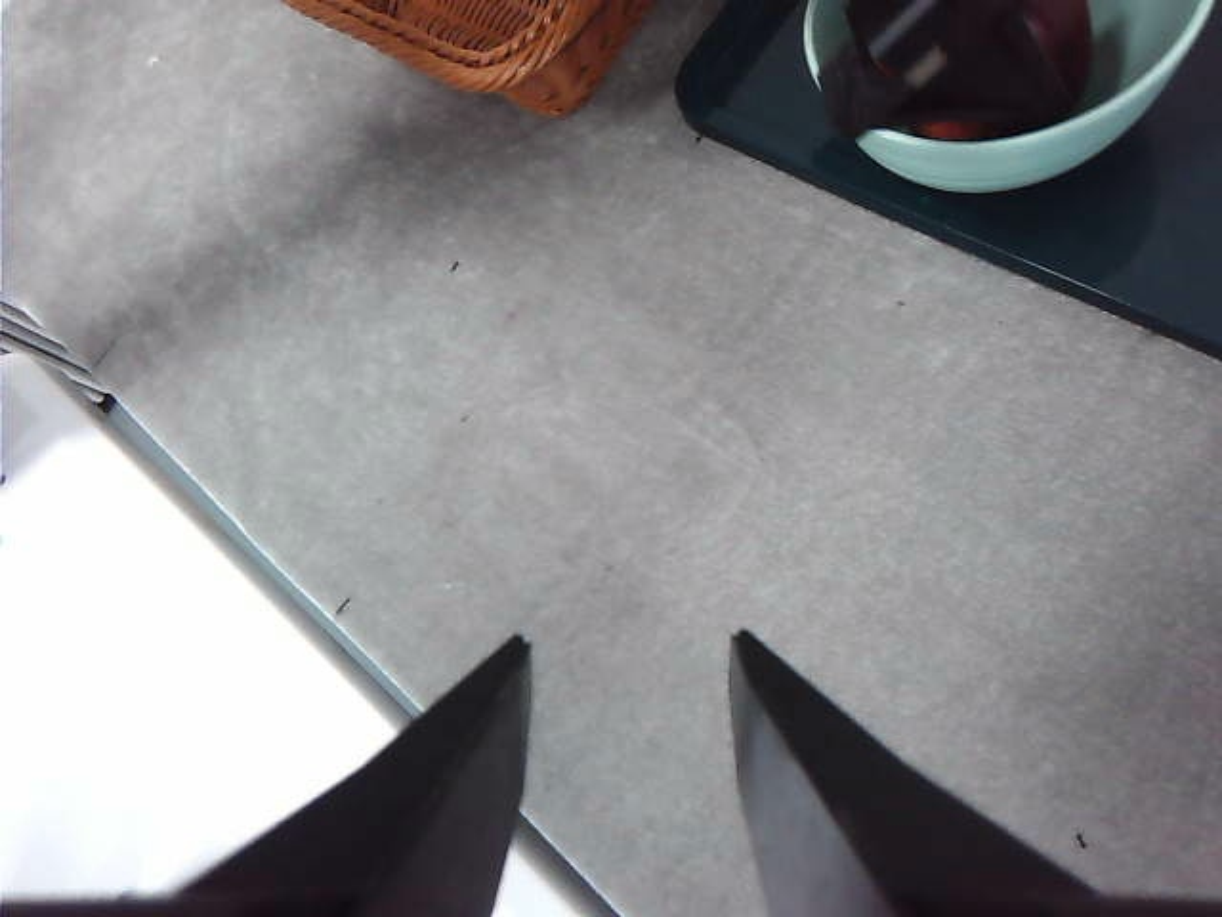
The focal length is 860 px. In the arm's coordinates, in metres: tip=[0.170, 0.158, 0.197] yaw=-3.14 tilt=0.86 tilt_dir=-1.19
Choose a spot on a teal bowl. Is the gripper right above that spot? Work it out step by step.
Teal bowl: at (1142, 37)
Where the gripper would land: (839, 756)
Gap right in the picture ≈ 0.124 m
Gap up in the picture ≈ 0.220 m
Picture right, in the arm's axes = (cos(yaw), sin(yaw)) = (cos(-3.14), sin(-3.14)) = (-1.000, -0.002)
Picture up, in the arm's axes = (-sin(yaw), cos(yaw)) = (0.002, -1.000)
Move = gap right × picture right + gap up × picture up = 0.124 × (-1.000, -0.002) + 0.220 × (0.002, -1.000) = (-0.124, -0.220) m
Goal = tip + move = (0.170, 0.158) + (-0.124, -0.220) = (0.046, -0.062) m
Length of the move = √((-0.124)² + (-0.220)²) = 0.253 m
Lined up (within 0.02 m)? 0.253 ≥ 0.02, so no
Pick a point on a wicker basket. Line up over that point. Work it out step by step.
Wicker basket: at (541, 52)
Where the gripper would land: (839, 756)
Gap right in the picture ≈ -0.079 m
Gap up in the picture ≈ 0.252 m
Picture right, in the arm's axes = (cos(yaw), sin(yaw)) = (cos(-3.14), sin(-3.14)) = (-1.000, -0.002)
Picture up, in the arm's axes = (-sin(yaw), cos(yaw)) = (0.002, -1.000)
Move = gap right × picture right + gap up × picture up = -0.079 × (-1.000, -0.002) + 0.252 × (0.002, -1.000) = (0.080, -0.252) m
Goal = tip + move = (0.170, 0.158) + (0.080, -0.252) = (0.250, -0.094) m
Length of the move = √(0.080² + (-0.252)²) = 0.264 m
Lined up to begin with (within 0.02 m)? 0.264 ≥ 0.02, so no
